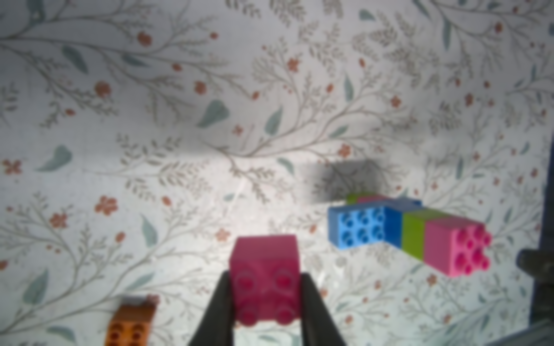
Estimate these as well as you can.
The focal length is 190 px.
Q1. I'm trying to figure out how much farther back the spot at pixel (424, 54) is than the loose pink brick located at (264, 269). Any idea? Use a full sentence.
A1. Compared with the loose pink brick located at (264, 269), the spot at pixel (424, 54) is farther from the lens by 16.4 cm.

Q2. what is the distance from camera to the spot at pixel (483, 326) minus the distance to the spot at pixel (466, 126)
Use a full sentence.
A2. Subtracting the depth of the spot at pixel (466, 126) from that of the spot at pixel (483, 326) gives 5.5 cm.

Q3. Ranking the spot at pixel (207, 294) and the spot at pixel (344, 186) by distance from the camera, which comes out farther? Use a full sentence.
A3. In this photo, of the spot at pixel (207, 294) and the spot at pixel (344, 186), the more distant one is the spot at pixel (344, 186).

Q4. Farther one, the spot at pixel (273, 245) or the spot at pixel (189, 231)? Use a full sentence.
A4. Looking at the spot at pixel (273, 245) and the spot at pixel (189, 231), the one further back is the spot at pixel (189, 231).

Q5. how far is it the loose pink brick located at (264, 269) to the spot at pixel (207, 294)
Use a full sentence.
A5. The distance of the loose pink brick located at (264, 269) from the spot at pixel (207, 294) is about 15.9 cm.

